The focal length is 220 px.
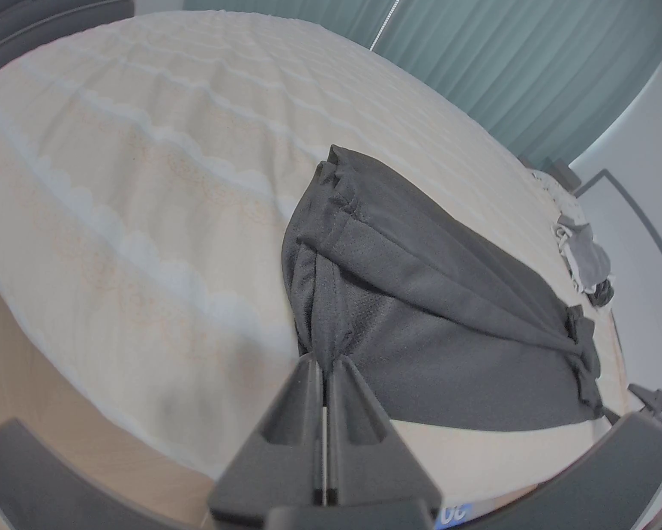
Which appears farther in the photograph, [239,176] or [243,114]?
[243,114]

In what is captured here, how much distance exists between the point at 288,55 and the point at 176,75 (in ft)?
0.78

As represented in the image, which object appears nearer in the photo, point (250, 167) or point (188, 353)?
point (188, 353)

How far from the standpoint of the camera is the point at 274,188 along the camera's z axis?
143 millimetres

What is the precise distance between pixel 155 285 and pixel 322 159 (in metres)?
0.16

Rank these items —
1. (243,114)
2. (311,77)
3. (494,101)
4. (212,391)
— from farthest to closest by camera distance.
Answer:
(494,101)
(311,77)
(243,114)
(212,391)

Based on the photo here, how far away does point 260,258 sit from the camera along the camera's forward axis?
0.380ft

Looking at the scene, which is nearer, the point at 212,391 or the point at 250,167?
the point at 212,391

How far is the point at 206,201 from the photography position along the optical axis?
0.12m

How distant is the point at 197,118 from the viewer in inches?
5.44

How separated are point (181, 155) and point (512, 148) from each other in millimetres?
1989

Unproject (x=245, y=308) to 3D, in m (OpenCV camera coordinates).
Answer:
(-0.040, 0.021, 0.101)

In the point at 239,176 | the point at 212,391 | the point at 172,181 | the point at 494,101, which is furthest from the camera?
the point at 494,101

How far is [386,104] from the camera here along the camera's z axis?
336 mm

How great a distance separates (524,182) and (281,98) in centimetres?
95.9

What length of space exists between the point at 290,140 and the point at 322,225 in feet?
0.33

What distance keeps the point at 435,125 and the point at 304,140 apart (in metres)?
0.40

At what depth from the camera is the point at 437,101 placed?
0.66 metres

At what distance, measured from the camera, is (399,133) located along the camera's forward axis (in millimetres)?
282

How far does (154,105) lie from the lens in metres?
0.12

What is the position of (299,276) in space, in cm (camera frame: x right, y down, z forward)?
(-1.6, 0.6, 11.4)

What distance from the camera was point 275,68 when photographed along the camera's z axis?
0.23 m

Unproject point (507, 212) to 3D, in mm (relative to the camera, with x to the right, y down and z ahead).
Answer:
(331, -91, 343)
